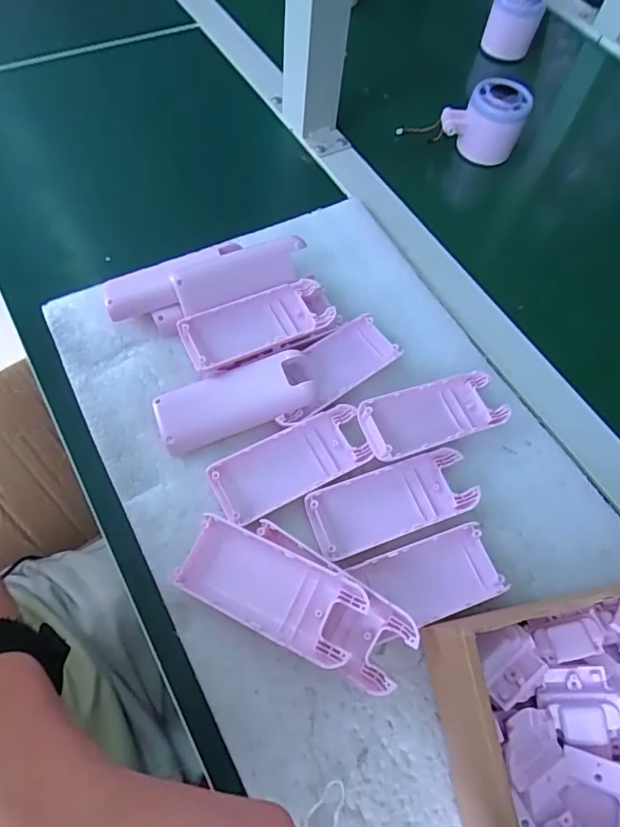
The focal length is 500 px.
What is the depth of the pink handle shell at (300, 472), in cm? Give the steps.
Opposite edges: (210, 485), (356, 414)
True size: about 10.3 cm
Apparent size = sqrt((356 - 210)^2 + (485 - 414)^2) = 162 px
Distance = focal length * true size / apparent size = 500 * 10.3 / 162 = 31.8 cm
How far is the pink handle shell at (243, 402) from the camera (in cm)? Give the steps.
Opposite edges: (161, 436), (310, 380)
True size: about 10.6 cm
Apparent size = sqrt((310 - 161)^2 + (436 - 380)^2) = 159 px
Distance = focal length * true size / apparent size = 500 * 10.6 / 159 = 33.3 cm
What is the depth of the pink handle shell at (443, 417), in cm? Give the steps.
Opposite edges: (372, 452), (508, 407)
True size: about 9.5 cm
Apparent size = sqrt((508 - 372)^2 + (452 - 407)^2) = 143 px
Distance = focal length * true size / apparent size = 500 * 9.5 / 143 = 33.2 cm
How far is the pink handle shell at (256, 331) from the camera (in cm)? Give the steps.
Opposite edges: (185, 349), (329, 302)
True size: about 10.6 cm
Apparent size = sqrt((329 - 185)^2 + (349 - 302)^2) = 151 px
Distance = focal length * true size / apparent size = 500 * 10.6 / 151 = 35.1 cm
